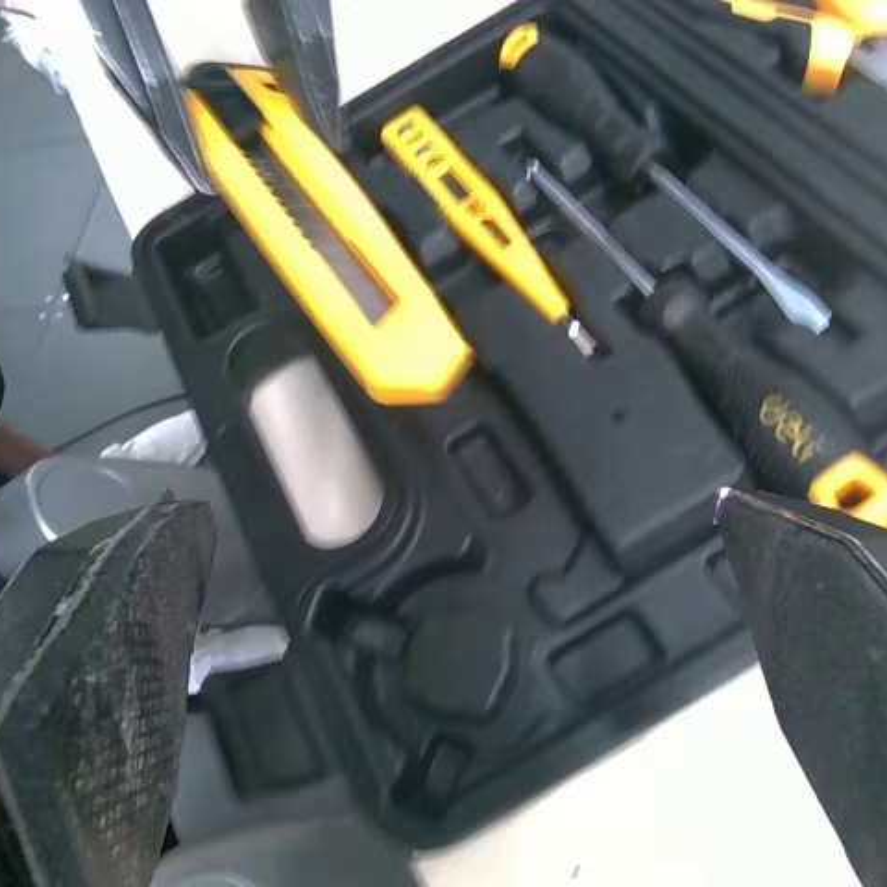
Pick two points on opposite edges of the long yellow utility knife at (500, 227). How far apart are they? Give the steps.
True size: about 1.8 cm
Opposite edges: (475, 251), (515, 215)
Size in pixels = sqrt((515 - 475)^2 + (251 - 215)^2) = 54 px
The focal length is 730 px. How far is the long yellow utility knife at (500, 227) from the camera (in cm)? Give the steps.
Depth = focal length * true size / size in pixels = 730 * 1.8 / 54 = 24.3 cm
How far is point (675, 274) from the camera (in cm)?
21.3
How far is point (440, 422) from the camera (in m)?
0.215
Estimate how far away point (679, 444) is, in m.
0.191
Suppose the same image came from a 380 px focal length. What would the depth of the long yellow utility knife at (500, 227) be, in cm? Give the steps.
Depth = focal length * true size / size in pixels = 380 * 1.8 / 54 = 12.7 cm
